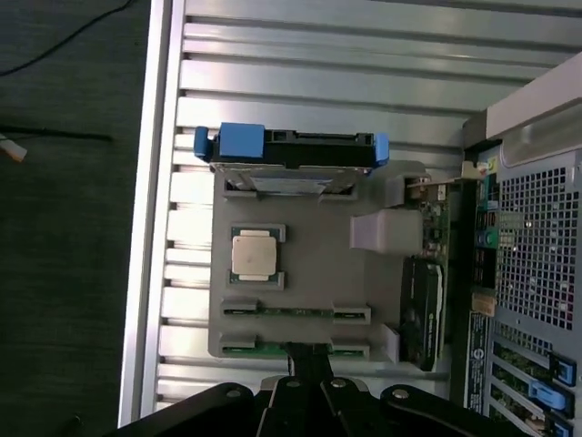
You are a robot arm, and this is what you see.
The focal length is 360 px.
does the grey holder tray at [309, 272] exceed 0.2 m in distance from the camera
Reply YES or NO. YES
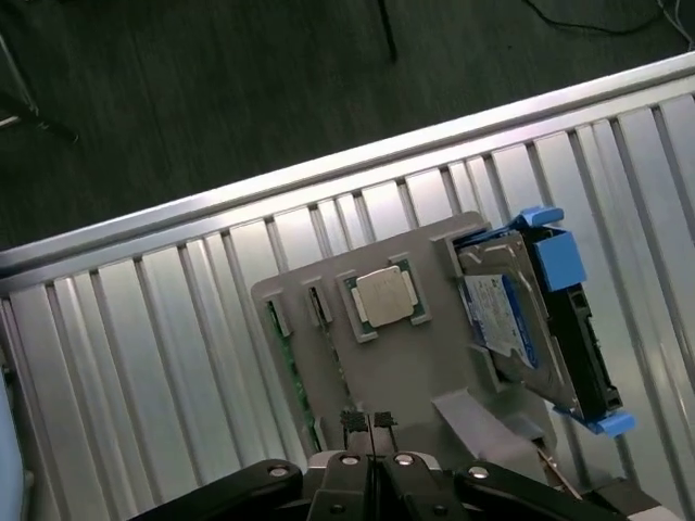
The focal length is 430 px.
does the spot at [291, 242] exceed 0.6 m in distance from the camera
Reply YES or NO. NO
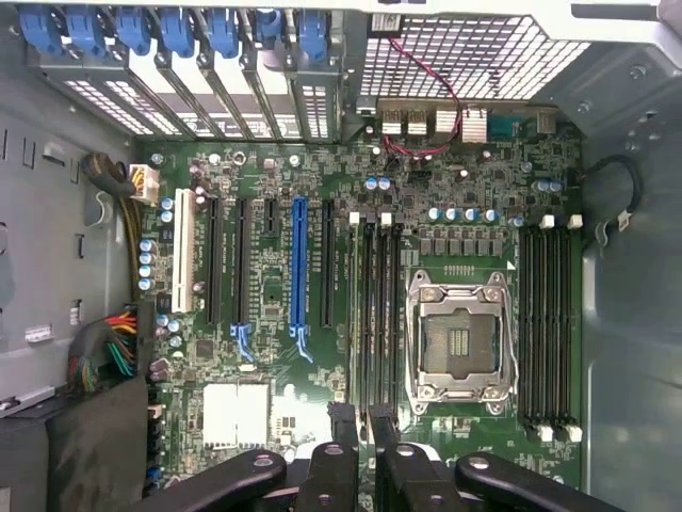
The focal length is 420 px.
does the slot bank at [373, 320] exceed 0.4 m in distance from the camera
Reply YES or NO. NO
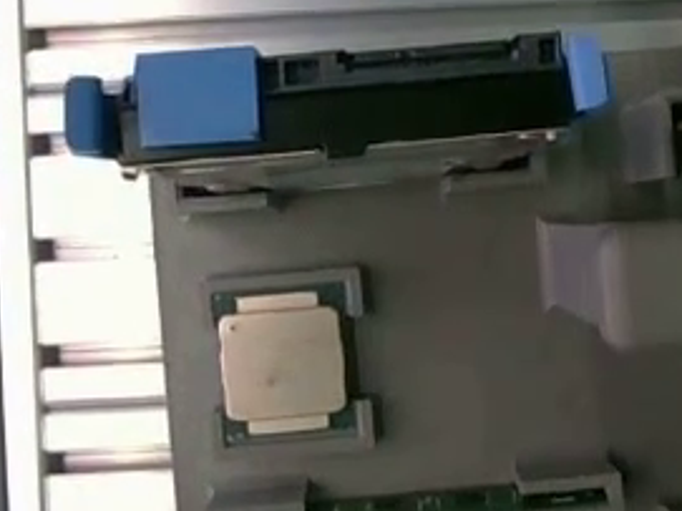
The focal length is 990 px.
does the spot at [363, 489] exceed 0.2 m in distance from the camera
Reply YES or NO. YES
